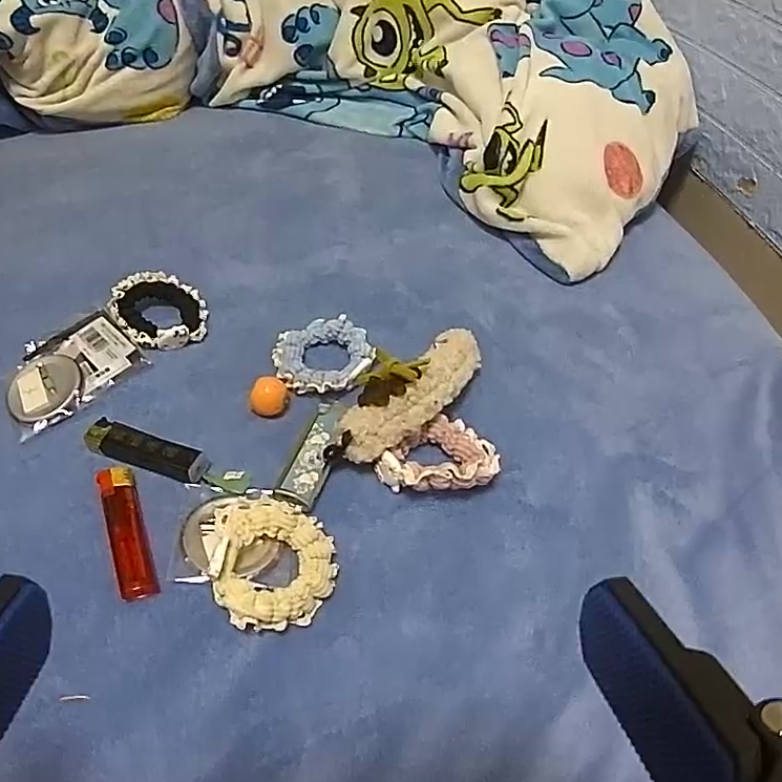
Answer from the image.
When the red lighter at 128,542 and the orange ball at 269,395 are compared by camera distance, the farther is the orange ball.
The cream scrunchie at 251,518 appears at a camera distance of 32.1 cm.
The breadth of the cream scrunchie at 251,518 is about 6.2 cm.
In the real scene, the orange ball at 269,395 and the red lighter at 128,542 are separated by 12.2 cm, point to point.
